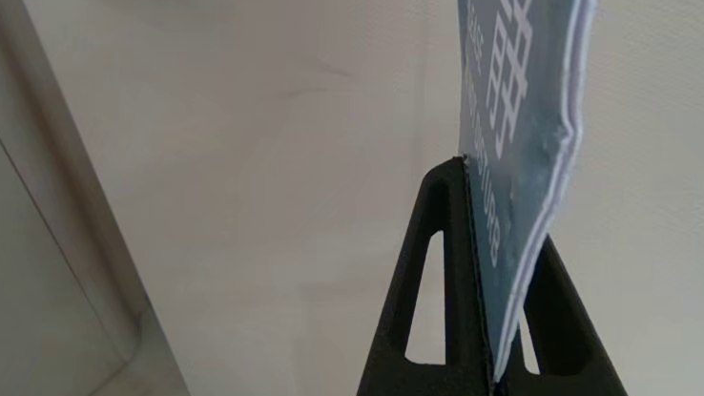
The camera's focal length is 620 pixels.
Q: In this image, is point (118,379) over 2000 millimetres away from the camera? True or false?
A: False.
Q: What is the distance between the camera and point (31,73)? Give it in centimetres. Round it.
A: 76 centimetres.
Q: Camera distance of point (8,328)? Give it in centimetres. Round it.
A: 87 centimetres.
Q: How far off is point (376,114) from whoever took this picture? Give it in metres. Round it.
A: 0.26 metres.
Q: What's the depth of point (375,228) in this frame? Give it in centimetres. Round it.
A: 31 centimetres.
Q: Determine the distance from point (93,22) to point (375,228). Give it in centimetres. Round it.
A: 18 centimetres.
